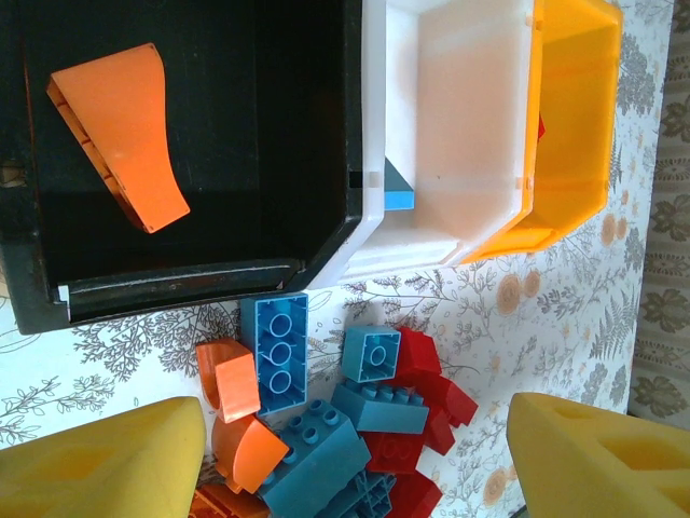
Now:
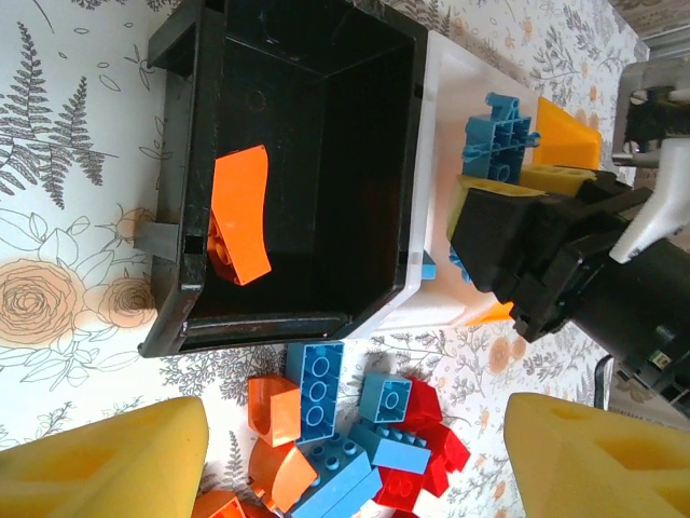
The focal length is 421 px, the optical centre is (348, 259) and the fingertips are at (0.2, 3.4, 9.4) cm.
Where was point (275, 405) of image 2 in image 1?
[221, 375]
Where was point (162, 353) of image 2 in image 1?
[43, 327]
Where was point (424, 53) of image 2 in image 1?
out of view
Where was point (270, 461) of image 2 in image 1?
[231, 437]
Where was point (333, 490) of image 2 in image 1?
[313, 465]
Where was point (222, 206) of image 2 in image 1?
[102, 130]
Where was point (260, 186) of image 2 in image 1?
[156, 101]
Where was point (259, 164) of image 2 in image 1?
[149, 71]
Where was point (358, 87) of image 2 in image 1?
out of view
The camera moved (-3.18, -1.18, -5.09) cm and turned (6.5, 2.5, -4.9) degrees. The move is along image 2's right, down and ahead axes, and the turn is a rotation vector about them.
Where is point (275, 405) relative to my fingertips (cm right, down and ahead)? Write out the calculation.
Match in image 1: (221, 375)
Lens distortion: small
With the camera's turn undone = (221, 375) rotated by (-6.5, -2.5, 4.9) degrees = (183, 418)
Disparity in x = 183 - 275 = -92 px
Pixels from centre = 183 - 348 = -165 px
Depth = (focal length * move right - pixels from centre * move ahead) / disparity = (421 * (-3.18) - (-165) * (-5.09)) / (-92) = (-1338.78 - 839.85) / (-92) = -2178.63 / (-92) = 23.7 cm
Right of the camera = (x - centre x) * depth / focal length = (275 - 348) * 23.7 / 421 = -4.1 cm
Down from the camera = (y - centre y) * depth / focal length = (405 - 259) * 23.7 / 421 = 8.2 cm
Offset = (right, down, depth) - fingertips = (-4.1, 8.2, 23.7) - (0.2, 3.4, 9.4) = (-4.3, 4.8, 14.3) cm
Between the fingers? no
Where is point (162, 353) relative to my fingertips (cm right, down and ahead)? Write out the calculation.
Match in image 1: (43, 327)
Lens distortion: small
With the camera's turn undone = (43, 327) rotated by (-6.5, -2.5, 4.9) degrees = (0, 351)
Disparity in x = 0 - 162 = -162 px
Pixels from centre = 0 - 348 = -348 px
Depth = (focal length * move right - pixels from centre * move ahead) / disparity = (421 * (-3.18) - (-348) * (-5.09)) / (-162) = (-1338.78 - 1771.32) / (-162) = -3110.1 / (-162) = 19.2 cm
Right of the camera = (x - centre x) * depth / focal length = (162 - 348) * 19.2 / 421 = -8.5 cm
Down from the camera = (y - centre y) * depth / focal length = (353 - 259) * 19.2 / 421 = 4.3 cm
Offset = (right, down, depth) - fingertips = (-8.5, 4.3, 19.2) - (0.2, 3.4, 9.4) = (-8.7, 0.9, 9.8) cm
Between the fingers? no
